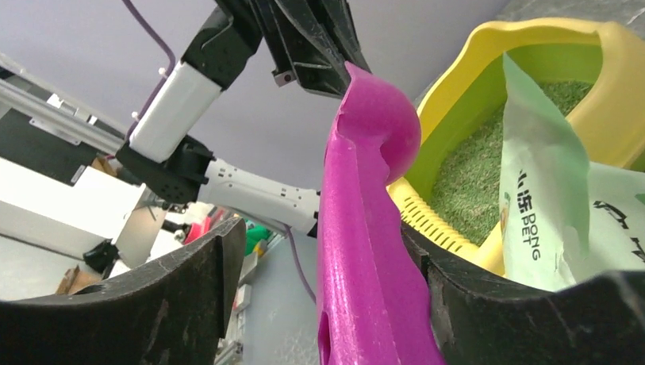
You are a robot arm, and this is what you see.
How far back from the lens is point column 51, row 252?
About 275.8 centimetres from the camera.

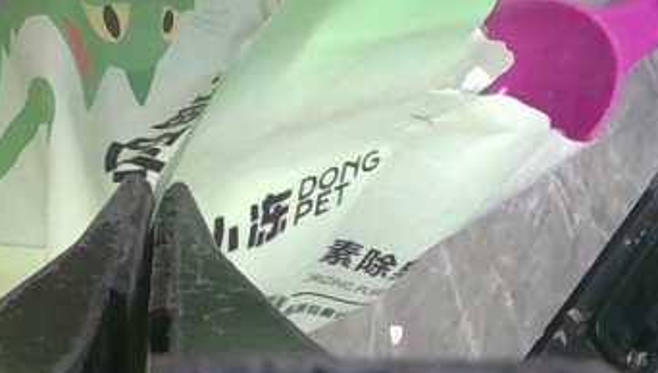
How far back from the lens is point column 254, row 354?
About 7.7 centimetres from the camera.

